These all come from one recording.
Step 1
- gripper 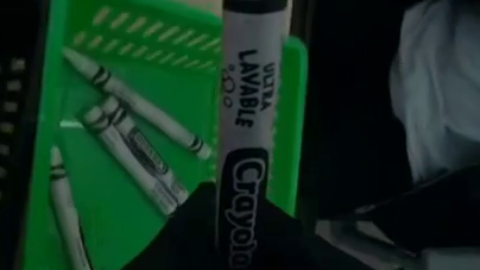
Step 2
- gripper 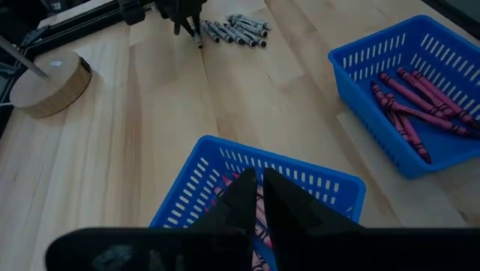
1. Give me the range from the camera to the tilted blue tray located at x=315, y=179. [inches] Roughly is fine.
8
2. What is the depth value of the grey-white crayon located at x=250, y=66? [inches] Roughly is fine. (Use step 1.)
2
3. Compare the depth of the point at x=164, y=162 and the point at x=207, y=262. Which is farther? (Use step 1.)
point at x=164, y=162
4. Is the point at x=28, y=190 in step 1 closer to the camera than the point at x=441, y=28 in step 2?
yes
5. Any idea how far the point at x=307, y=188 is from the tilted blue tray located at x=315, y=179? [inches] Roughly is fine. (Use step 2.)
1
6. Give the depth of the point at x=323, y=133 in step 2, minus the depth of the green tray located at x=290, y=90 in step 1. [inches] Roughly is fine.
4
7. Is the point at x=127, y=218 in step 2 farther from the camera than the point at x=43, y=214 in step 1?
yes
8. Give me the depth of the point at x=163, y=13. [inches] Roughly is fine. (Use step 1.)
5
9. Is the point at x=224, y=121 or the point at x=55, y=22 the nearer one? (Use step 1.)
point at x=224, y=121
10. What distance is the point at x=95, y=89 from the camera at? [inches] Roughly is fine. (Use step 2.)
17
